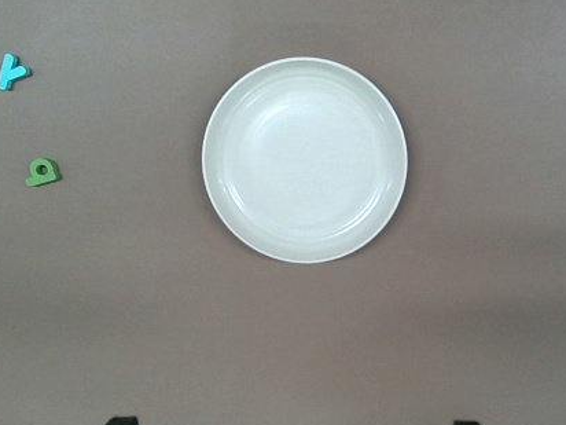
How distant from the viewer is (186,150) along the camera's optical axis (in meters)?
0.550

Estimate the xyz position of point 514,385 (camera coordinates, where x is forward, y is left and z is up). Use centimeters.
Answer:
(56.3, -25.9, -19.4)

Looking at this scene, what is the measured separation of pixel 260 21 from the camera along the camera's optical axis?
20.47 inches

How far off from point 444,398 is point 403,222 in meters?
0.209

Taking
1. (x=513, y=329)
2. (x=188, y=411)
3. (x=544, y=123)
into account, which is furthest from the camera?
(x=188, y=411)

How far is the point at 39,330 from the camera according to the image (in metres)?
0.604

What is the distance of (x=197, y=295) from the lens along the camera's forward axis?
579 millimetres

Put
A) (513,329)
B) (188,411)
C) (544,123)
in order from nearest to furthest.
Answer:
(544,123)
(513,329)
(188,411)

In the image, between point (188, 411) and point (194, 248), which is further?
point (188, 411)

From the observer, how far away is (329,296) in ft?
1.853

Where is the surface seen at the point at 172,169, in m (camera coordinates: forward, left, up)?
(0.555, 0.111, 0.042)

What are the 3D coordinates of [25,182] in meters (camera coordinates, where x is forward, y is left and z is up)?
(0.572, 0.262, 0.030)

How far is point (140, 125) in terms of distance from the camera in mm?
550

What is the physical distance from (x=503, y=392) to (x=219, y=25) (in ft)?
1.610

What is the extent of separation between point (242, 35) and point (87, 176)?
0.213m

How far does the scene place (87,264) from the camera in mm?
584

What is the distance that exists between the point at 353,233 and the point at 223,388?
23.3 centimetres

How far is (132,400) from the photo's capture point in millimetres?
611

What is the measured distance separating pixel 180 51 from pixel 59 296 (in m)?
0.291

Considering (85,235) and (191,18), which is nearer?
(191,18)

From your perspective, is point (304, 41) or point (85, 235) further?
point (85, 235)

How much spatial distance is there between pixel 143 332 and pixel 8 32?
1.071 feet

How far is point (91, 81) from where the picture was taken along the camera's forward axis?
54.6 centimetres
